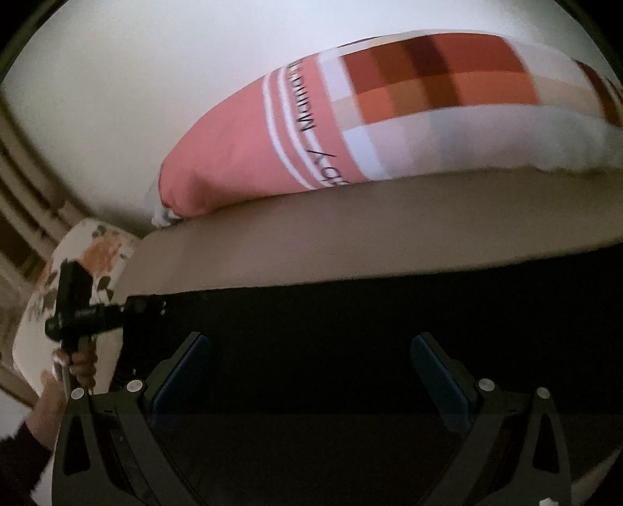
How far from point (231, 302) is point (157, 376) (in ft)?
0.566

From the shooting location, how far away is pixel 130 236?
0.583 meters

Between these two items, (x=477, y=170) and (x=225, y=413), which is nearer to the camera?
(x=225, y=413)

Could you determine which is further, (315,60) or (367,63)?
(315,60)

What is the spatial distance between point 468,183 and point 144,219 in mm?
823

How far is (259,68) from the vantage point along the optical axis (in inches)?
9.60

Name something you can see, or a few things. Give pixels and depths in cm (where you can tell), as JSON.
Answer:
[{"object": "flowery pillow", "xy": [97, 253]}, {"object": "white wall", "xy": [136, 78]}, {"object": "long pink pillow", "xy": [241, 155], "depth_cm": 27.6}]

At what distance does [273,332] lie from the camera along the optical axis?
7.95 inches

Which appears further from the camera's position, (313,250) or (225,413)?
(313,250)

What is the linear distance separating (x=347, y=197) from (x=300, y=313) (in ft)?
0.468

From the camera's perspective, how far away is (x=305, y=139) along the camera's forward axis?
0.225 m

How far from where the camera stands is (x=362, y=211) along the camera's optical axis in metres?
0.242

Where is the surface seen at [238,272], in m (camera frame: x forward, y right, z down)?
(0.275, -0.084, 0.009)

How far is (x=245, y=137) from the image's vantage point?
259mm

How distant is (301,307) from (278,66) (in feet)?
1.000

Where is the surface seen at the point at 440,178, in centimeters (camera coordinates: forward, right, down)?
(22.0, 14.1, -9.2)

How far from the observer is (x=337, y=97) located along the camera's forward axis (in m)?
0.187

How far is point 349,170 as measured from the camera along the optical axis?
0.247 metres
